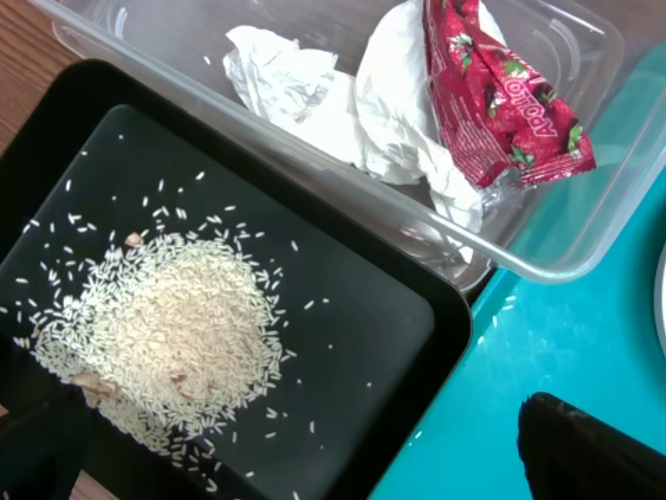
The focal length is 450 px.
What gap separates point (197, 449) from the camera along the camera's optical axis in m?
0.262

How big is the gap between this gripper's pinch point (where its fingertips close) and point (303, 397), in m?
0.177

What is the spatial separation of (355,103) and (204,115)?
0.087m

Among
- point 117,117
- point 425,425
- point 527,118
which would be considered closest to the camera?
point 527,118

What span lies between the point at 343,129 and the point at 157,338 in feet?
0.539

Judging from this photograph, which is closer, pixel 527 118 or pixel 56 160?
pixel 527 118

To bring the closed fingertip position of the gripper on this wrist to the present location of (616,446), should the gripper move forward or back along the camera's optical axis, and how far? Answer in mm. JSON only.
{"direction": "back", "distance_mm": 23}

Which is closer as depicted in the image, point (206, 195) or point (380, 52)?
point (380, 52)

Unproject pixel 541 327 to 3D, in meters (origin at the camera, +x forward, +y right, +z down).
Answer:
(0.265, 0.119, 0.044)

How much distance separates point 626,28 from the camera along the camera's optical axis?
27.7 cm

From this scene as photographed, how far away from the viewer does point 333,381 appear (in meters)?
0.265

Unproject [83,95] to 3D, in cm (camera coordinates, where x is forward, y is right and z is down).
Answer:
(26.3, -15.1, -9.4)

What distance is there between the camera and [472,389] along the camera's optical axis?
10.33 inches

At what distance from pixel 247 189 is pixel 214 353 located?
101 millimetres

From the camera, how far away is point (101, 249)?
274 mm

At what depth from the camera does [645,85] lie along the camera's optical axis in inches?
9.90

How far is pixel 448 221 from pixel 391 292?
102 millimetres

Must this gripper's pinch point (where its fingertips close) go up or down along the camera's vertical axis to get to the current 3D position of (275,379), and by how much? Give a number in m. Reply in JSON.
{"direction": "down", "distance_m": 0.043}

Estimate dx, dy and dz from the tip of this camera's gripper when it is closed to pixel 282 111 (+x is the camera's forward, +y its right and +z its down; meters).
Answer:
(0.129, -0.019, -0.103)

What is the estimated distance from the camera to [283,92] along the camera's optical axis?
0.215 metres

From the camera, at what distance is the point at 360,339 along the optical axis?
267 mm

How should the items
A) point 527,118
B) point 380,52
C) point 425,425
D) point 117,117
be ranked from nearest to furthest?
point 527,118 < point 380,52 < point 425,425 < point 117,117

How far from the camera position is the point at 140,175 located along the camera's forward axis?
27.8 cm

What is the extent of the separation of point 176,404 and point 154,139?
0.541ft

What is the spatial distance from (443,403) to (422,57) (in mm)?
192

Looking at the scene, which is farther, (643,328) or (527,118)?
(643,328)

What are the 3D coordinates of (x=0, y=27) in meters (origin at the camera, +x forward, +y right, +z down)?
(0.296, -0.230, -0.154)
